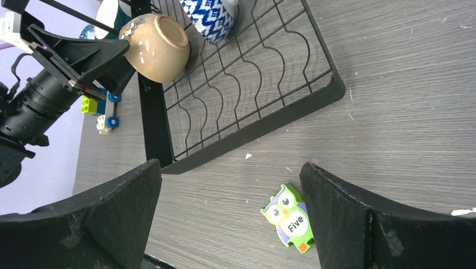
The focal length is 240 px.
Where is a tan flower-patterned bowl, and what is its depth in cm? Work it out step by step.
Pixel: (159, 47)
Edge pixels: (133, 67), (180, 25)
Size in the image = sqrt((180 - 133)**2 + (67 - 25)**2) = 63 px
Physical size ~ 10.3 cm
Distance from the camera = focal length * physical size / size in the image = 240 * 10.3 / 63 = 39.2 cm
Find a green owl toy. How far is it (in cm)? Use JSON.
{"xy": [288, 220], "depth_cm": 27.8}
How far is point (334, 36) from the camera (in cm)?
29.4
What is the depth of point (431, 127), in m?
0.226
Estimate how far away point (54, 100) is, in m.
0.337
